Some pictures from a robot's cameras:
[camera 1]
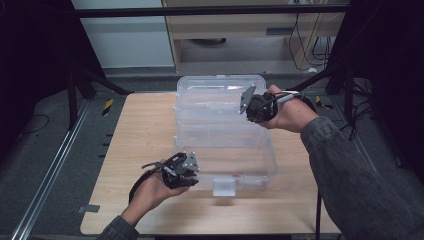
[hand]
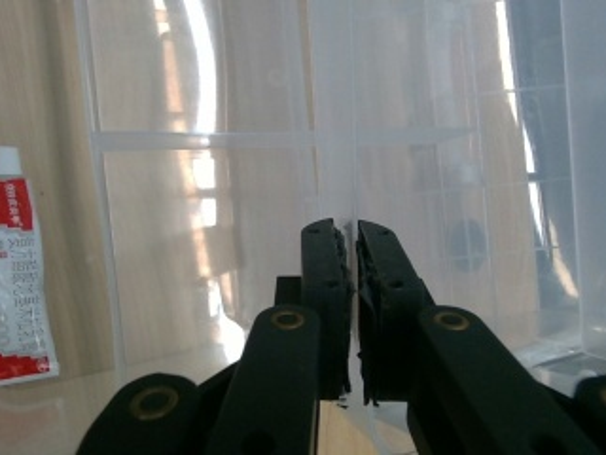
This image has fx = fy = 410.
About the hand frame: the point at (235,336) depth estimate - 29.3 centimeters
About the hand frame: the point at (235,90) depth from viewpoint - 28.9 centimeters
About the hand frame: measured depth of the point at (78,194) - 25.7 centimeters
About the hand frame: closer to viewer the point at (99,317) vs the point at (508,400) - the point at (508,400)
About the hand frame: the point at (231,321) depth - 29.1 centimeters
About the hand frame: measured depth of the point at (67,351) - 25.4 centimeters
